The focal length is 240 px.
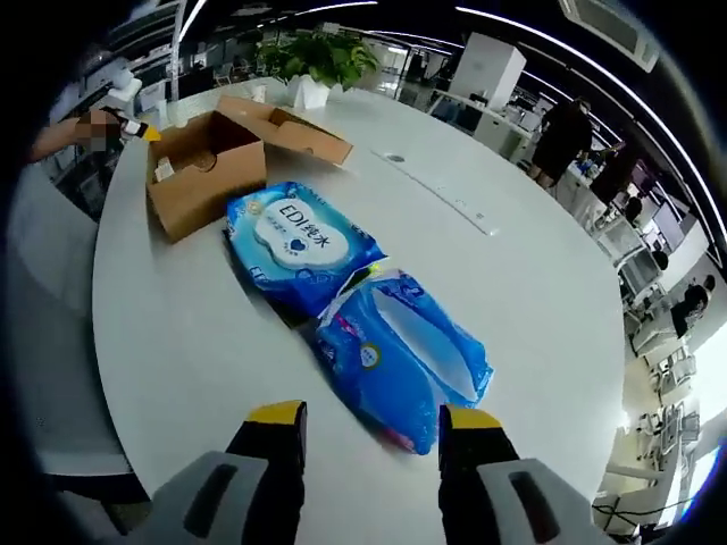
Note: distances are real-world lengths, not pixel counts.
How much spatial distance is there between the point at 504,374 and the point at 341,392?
0.178m

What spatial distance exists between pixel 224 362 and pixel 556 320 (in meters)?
0.434

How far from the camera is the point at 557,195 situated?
6.178ft

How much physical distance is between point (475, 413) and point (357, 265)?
6.26 inches

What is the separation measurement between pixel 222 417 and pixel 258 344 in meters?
0.074

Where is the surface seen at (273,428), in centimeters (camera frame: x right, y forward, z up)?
(-3.9, 7.7, -5.3)

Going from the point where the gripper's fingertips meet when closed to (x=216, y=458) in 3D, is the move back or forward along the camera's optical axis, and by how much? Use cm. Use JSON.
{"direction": "back", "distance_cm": 7.7}

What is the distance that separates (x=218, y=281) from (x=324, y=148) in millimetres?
223

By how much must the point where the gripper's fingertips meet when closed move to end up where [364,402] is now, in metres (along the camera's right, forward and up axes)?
(-0.017, 0.031, -0.023)

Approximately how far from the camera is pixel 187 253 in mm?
222

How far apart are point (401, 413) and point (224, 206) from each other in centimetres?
30.4

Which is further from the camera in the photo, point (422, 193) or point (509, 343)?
point (422, 193)

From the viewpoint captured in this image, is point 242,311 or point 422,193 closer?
point 242,311

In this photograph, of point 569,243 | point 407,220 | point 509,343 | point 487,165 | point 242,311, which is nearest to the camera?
point 242,311

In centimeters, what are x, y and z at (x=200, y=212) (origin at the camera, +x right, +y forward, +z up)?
(-21.2, 22.9, 9.8)

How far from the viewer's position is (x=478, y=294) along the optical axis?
282 millimetres

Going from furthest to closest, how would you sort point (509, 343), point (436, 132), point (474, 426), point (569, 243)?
point (436, 132) > point (569, 243) > point (509, 343) > point (474, 426)

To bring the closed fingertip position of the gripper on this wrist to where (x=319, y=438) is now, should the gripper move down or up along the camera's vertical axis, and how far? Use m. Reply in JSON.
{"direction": "down", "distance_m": 0.060}

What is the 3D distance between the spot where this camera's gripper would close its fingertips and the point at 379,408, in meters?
0.036

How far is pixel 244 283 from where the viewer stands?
8.67 inches

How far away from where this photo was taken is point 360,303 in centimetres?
17.6

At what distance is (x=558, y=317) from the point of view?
301 millimetres

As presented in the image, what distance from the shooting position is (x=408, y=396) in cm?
14.9

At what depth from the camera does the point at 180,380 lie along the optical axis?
151mm

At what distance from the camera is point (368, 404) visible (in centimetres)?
15.7

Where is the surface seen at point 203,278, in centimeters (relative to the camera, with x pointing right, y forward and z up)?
(-18.0, 21.1, 1.5)

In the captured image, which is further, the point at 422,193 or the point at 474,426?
the point at 422,193
